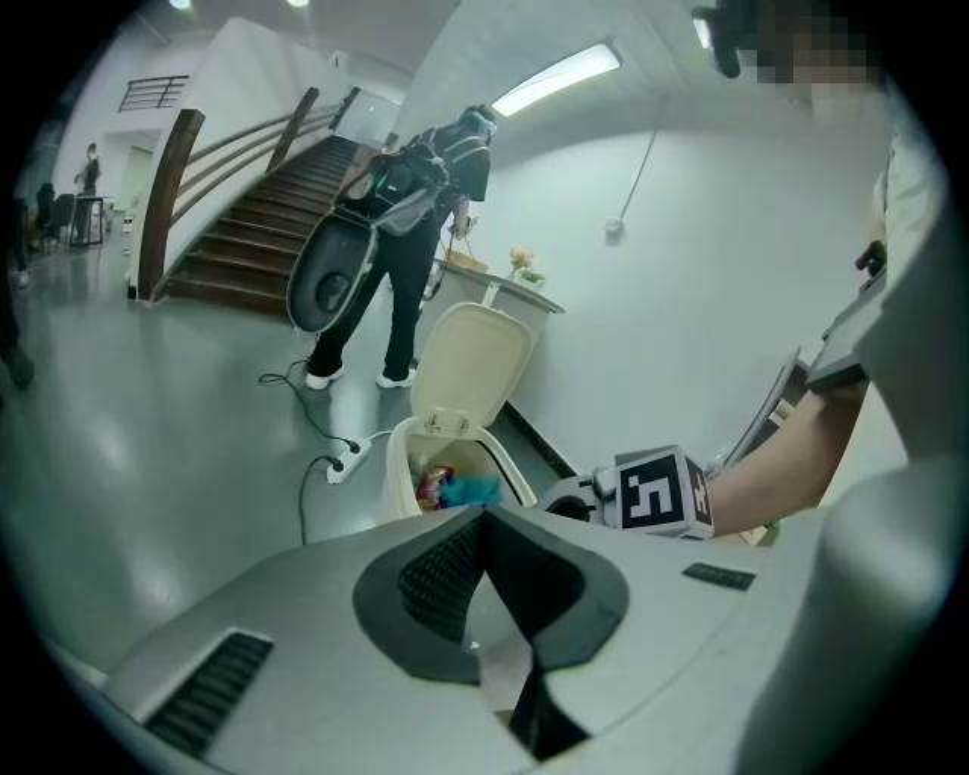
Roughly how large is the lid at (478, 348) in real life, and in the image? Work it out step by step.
Real span ≈ 20.5 cm
Opposite edges: (449, 411), (496, 311)
Apparent span = √((496 − 449)² + (411 − 311)²) = 110 px
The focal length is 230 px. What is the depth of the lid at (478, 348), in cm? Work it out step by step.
Distance from the camera = focal length × real span / apparent span = 230 × 20.5 / 110 = 42.9 cm
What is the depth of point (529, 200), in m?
1.69
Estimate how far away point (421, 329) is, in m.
1.69
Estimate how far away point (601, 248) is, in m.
1.15
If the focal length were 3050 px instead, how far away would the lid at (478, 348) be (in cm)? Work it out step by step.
Distance from the camera = focal length × real span / apparent span = 3050 × 20.5 / 110 = 568.4 cm
